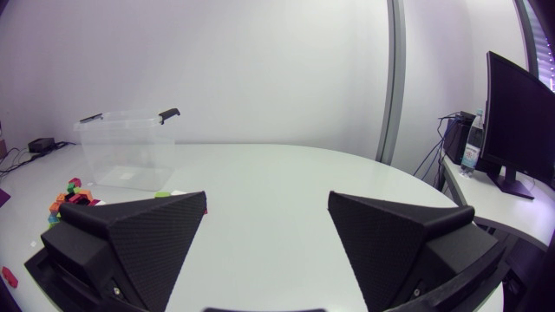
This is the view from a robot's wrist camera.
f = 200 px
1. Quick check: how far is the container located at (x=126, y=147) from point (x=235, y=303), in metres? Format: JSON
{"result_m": 0.383}
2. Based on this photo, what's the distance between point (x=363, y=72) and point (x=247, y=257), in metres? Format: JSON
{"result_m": 0.871}
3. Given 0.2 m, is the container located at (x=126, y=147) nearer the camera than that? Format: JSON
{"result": false}
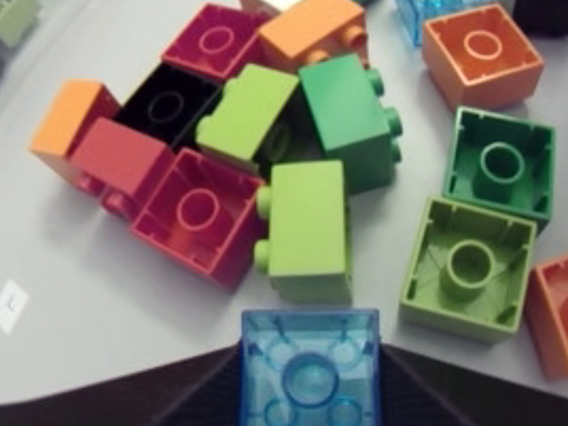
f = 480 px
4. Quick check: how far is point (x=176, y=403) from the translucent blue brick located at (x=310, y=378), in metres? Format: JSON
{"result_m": 0.042}
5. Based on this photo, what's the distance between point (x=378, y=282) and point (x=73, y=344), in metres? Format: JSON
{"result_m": 0.107}
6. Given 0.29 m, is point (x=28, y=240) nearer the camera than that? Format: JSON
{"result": true}
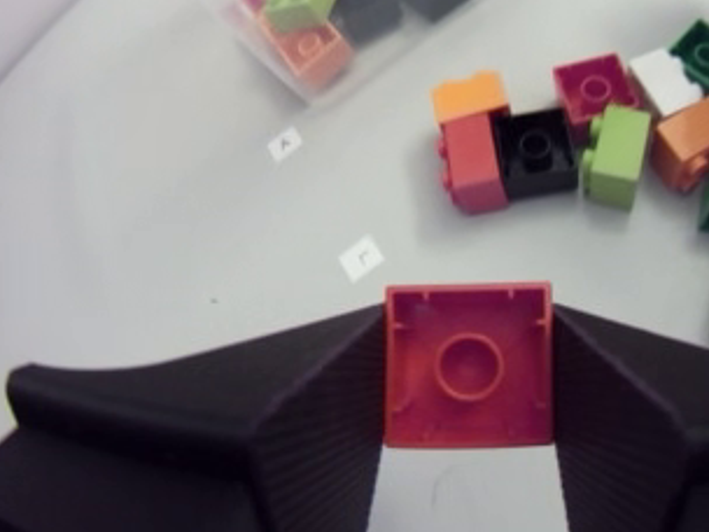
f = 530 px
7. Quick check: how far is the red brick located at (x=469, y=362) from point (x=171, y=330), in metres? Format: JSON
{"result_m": 0.218}
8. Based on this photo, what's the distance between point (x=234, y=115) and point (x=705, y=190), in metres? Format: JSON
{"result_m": 0.259}
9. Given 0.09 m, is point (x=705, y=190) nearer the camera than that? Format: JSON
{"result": false}
